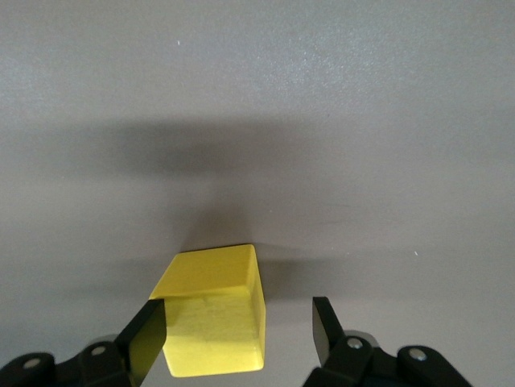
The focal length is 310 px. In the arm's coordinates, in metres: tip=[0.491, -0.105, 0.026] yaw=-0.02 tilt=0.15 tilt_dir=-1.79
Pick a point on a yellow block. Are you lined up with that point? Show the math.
Yellow block: pixel (210, 289)
Going straight down, the gripper lands at: (238, 308)
Error right in the picture ~ -0.011 m
Error up in the picture ~ 0.019 m
Picture right, in the arm's axes = (cos(yaw), sin(yaw)) = (cos(-0.02), sin(-0.02)) = (1.000, -0.020)
Picture up, in the arm's axes = (-sin(yaw), cos(yaw)) = (0.020, 1.000)
Move = error right * picture right + error up * picture up = -0.011 * (1.000, -0.020) + 0.019 * (0.020, 1.000) = (-0.011, 0.019) m
Goal = tip + move = (0.491, -0.105) + (-0.011, 0.019) = (0.480, -0.086) m
Distance to move = sqrt((-0.011)**2 + 0.019**2) = 0.022 m
Lined up (within 0.02 m)? 0.022 >= 0.02, so no
